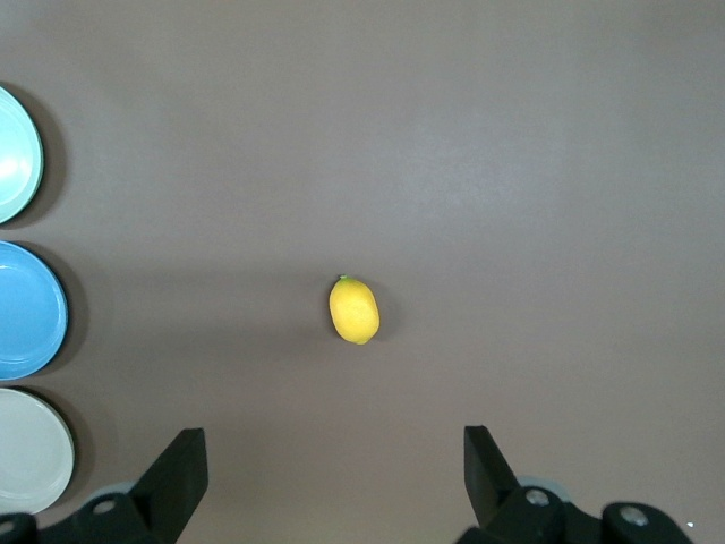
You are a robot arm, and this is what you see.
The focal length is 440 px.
Prompt: In the approach direction, what's the distance between the fingertips and the lemon? Tell me briefly.
Response: Something like 38.7 cm.

